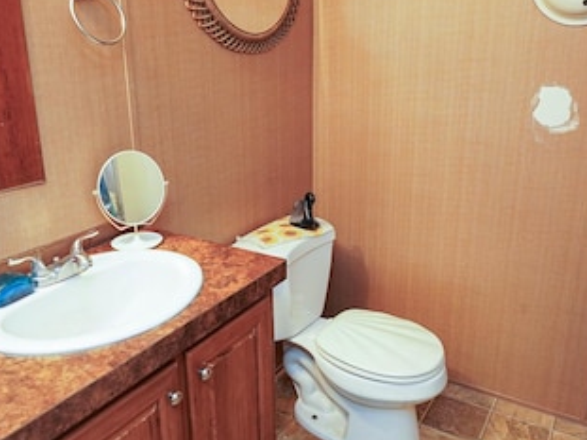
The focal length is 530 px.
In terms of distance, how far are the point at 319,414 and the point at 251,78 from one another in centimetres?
127

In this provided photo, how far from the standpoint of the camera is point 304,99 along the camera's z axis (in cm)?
217

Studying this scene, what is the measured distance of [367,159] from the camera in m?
2.17

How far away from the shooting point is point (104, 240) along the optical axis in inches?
58.1

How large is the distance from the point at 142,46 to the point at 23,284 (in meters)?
0.71

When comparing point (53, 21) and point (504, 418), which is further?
point (504, 418)

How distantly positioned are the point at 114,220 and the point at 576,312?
1621 mm

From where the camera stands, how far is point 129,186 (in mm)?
1458

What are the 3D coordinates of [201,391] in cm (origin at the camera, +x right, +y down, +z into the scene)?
(-19, 36, 114)

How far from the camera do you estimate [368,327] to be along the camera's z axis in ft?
6.36

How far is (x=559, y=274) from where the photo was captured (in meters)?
1.89

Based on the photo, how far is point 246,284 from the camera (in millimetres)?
1212

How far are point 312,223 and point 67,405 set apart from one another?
4.10 ft

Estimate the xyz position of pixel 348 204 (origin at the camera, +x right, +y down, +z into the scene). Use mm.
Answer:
(242, -69, 2286)

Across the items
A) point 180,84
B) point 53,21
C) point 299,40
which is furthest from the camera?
point 299,40

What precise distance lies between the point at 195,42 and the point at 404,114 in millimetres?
855

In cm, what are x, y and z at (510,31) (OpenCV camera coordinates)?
(74, -64, 173)

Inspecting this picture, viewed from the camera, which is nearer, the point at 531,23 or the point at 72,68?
the point at 72,68

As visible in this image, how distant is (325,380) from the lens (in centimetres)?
190

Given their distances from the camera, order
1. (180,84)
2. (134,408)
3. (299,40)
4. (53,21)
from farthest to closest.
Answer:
(299,40)
(180,84)
(53,21)
(134,408)

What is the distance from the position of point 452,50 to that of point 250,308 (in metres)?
1.22

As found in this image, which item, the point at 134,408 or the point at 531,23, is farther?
the point at 531,23

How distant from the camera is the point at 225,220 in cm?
187
